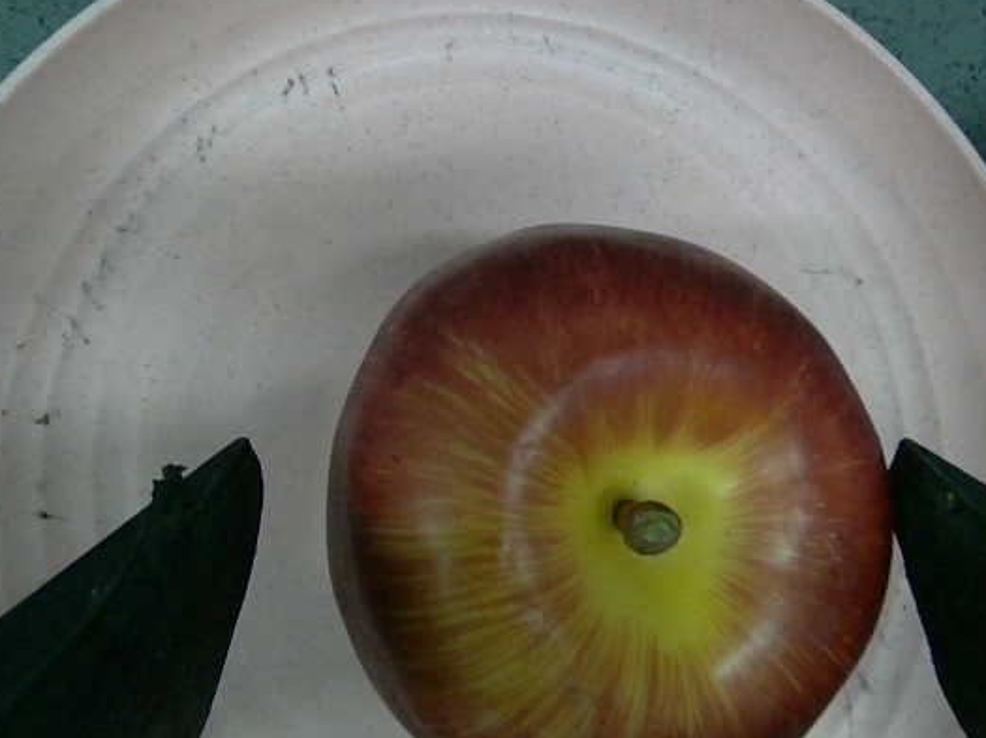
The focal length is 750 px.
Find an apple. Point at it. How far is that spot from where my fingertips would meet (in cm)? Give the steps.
Where the fingertips would meet: at (571, 466), depth ≈ 10.2 cm
Apple: at (607, 496), depth ≈ 8.3 cm
Ahead = object depth - fingertip depth = 8.3 - 10.2 = -1.9 cm
Right of the fingertips ≈ 0.2 cm
Down from the fingertips ≈ 0.0 cm
Total distance = √(ahead² + right² + down²) = √((-1.9)² + 0.2² + 0.0²) = 1.9 cm
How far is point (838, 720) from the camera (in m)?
0.147
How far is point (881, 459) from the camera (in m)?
0.093
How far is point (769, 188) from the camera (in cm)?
16.7
